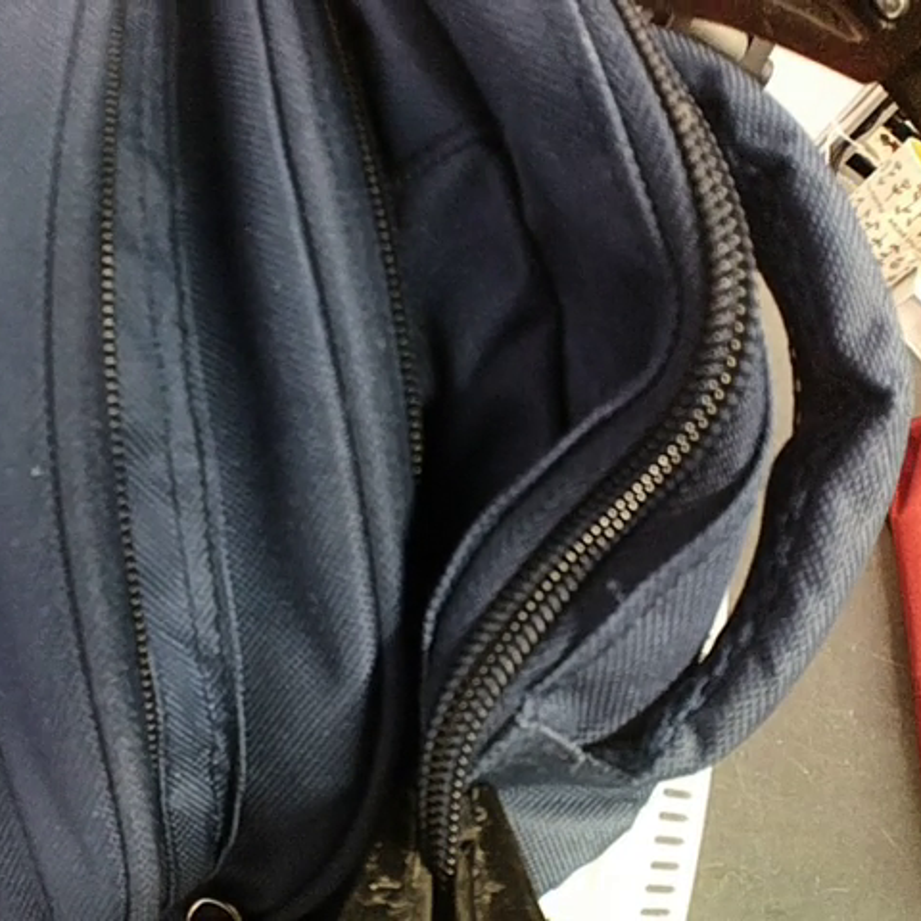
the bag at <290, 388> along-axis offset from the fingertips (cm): 1.8
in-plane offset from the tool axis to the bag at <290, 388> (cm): 2.1 to the left / 6.3 up
